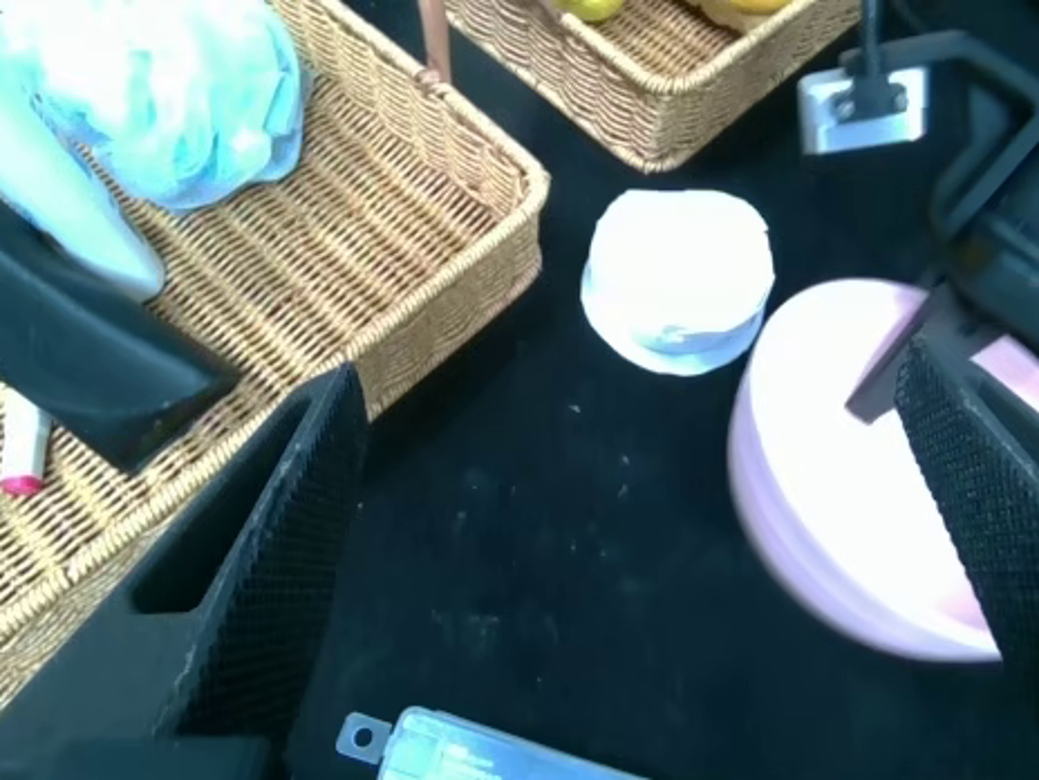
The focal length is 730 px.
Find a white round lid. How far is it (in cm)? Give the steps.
Location: (679, 274)
Endpoints: (677, 191), (677, 375)
Span in the image = 375 − 191 = 184 px
Real span ≈ 10.0 cm
Depth = focal length × real span / span in the image = 730 × 10.0 / 184 = 39.7 cm
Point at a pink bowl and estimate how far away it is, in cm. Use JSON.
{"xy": [881, 494], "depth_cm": 31.3}
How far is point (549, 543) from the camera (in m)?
0.343
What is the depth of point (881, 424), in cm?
31.8
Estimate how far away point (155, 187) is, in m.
0.329
